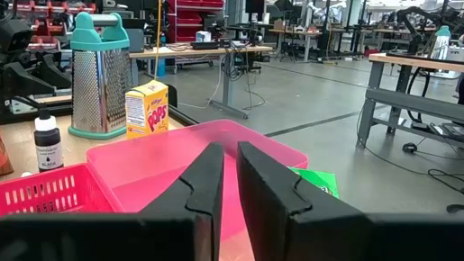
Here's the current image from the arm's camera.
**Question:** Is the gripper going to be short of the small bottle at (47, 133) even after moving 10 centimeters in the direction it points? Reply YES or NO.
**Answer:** YES

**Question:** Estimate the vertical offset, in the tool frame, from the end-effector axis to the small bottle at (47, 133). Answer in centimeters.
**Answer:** The TCP, moving up or down in the gripper frame to center on the small bottle at (47, 133), needs to go 13.0 centimeters down.

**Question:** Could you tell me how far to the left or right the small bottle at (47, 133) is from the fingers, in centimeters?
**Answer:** 22.9 centimeters left to line up with the small bottle at (47, 133).

